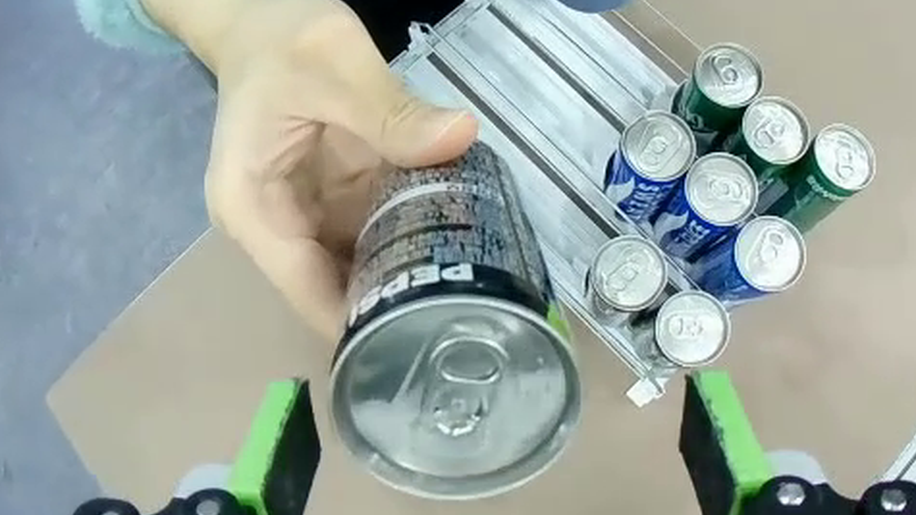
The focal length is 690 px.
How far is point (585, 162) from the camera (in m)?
0.609
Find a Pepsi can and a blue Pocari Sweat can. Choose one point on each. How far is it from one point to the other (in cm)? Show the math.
Pepsi can: at (760, 261), depth ≈ 43.9 cm
Blue Pocari Sweat can: at (654, 157), depth ≈ 46.7 cm
Offset in the image plane ≈ 9.8 cm
Depth offset = 46.7 − 43.9 = 2.8 cm
Total distance = √(offset in the image plane² + depth offset²) = √(9.8² + 2.8²) = 10.2 cm
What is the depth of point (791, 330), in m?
0.561
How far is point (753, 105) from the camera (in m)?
0.471
